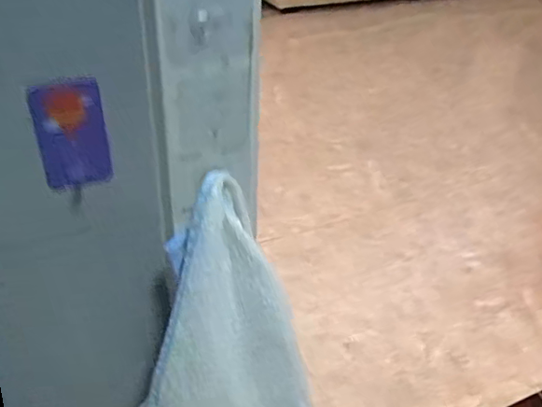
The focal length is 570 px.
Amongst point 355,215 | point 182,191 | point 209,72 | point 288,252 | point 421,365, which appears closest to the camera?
point 209,72

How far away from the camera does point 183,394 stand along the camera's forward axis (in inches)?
16.43

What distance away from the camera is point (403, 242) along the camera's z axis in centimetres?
181.6

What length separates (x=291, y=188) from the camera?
2.069 m

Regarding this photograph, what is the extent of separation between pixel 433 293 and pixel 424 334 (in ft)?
0.561

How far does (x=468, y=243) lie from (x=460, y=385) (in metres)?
0.590

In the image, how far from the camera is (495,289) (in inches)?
65.67

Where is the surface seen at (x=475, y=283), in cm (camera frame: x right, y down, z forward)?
(60.6, 23.6, 169.2)

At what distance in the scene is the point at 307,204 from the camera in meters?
1.978

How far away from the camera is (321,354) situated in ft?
4.724

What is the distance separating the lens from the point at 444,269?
1.739 m

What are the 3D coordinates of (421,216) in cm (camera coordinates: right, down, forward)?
(50.6, 4.2, 192.2)

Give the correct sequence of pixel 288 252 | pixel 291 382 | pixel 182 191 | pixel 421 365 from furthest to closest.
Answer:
pixel 288 252
pixel 421 365
pixel 291 382
pixel 182 191

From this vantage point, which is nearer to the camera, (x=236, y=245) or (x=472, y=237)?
(x=236, y=245)

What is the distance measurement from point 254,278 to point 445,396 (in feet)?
3.649

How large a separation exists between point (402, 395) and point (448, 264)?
0.538 meters

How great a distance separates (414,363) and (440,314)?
20.5 cm

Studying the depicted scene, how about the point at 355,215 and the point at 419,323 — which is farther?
the point at 355,215

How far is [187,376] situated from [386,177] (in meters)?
1.805

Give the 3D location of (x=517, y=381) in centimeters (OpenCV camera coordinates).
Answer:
(59.9, 43.2, 138.9)

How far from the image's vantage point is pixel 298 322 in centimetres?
148.7

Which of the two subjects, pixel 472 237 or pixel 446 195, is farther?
pixel 446 195

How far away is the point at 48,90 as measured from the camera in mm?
321
